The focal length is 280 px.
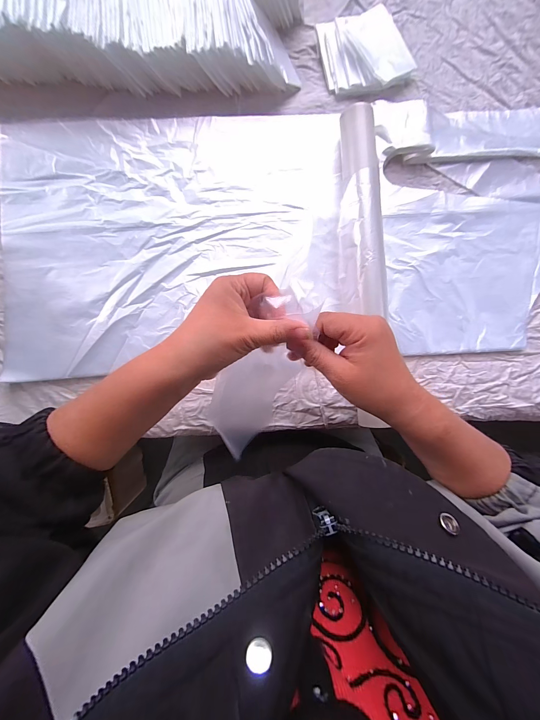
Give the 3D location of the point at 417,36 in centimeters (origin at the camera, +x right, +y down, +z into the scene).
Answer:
(19.4, -42.6, 37.0)

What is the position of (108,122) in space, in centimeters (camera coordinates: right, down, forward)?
(-19.7, -29.0, 34.3)

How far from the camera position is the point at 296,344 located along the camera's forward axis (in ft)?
0.752

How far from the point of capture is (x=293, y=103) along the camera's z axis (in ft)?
1.176

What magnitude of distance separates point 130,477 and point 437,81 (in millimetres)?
1004

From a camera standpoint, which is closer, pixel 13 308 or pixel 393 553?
pixel 393 553

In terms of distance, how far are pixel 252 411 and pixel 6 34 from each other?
47.3 centimetres

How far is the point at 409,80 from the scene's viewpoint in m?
0.363

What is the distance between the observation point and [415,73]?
36.3cm

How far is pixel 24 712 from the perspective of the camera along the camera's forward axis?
0.364 ft

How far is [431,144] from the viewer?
13.41 inches

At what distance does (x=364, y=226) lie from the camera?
0.316 metres

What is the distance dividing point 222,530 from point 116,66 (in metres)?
0.489

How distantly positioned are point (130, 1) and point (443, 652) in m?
0.588

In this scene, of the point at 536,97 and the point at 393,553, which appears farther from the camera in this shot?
the point at 536,97

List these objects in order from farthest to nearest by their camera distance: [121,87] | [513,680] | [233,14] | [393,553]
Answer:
[121,87] > [233,14] > [393,553] > [513,680]

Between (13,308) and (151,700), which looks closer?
(151,700)

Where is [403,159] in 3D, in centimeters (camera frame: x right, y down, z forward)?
(16.8, -25.3, 35.4)

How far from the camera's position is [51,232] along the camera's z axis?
33.4cm

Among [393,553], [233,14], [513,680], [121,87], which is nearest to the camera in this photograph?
[513,680]

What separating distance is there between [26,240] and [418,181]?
0.484 meters

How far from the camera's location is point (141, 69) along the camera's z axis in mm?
323

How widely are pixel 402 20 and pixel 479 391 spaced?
0.495 meters
